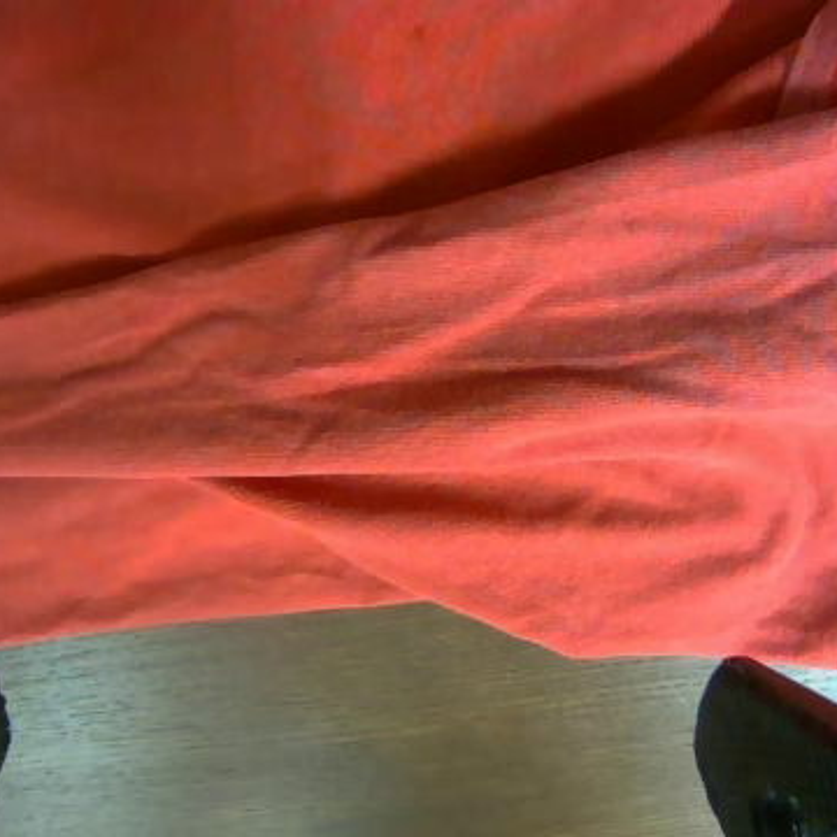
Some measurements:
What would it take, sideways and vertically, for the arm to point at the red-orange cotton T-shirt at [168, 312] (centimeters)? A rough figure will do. 5cm left, then 1cm up
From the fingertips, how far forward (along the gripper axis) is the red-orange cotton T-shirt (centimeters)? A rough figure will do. 12cm
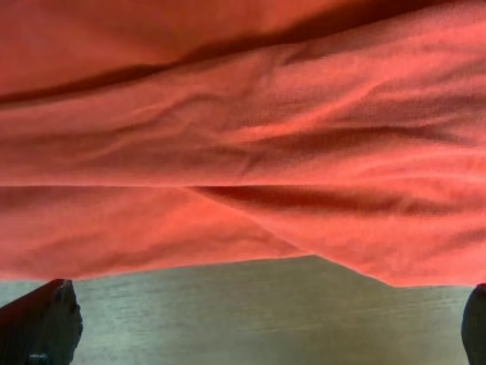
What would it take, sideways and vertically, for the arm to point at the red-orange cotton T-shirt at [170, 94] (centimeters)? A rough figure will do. 5cm left, then 1cm up
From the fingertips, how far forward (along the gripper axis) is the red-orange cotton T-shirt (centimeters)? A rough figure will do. 12cm
